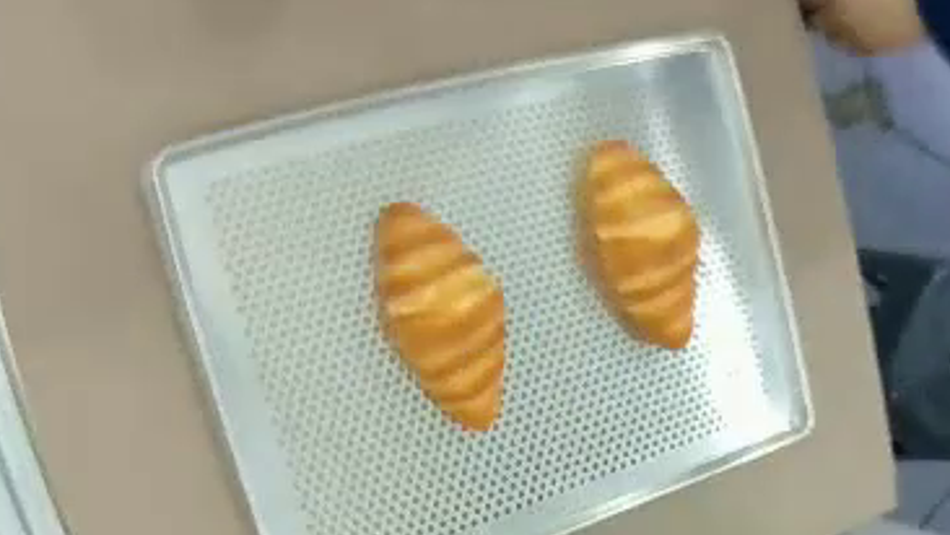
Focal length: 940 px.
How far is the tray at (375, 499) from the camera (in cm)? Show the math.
Real size ≈ 30.7 cm
Edges: (428, 86), (559, 532)
Apparent size = √((559 - 428)² + (532 - 86)²) = 465 px
Depth = focal length × real size / apparent size = 940 × 30.7 / 465 = 62.1 cm
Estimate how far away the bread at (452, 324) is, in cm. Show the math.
Real size ≈ 13.3 cm
Edges: (379, 215), (500, 396)
Apparent size = √((500 - 379)² + (396 - 215)²) = 218 px
Depth = focal length × real size / apparent size = 940 × 13.3 / 218 = 57.3 cm
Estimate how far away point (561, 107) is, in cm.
60.7
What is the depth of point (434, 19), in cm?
56.6
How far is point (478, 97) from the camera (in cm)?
58.2
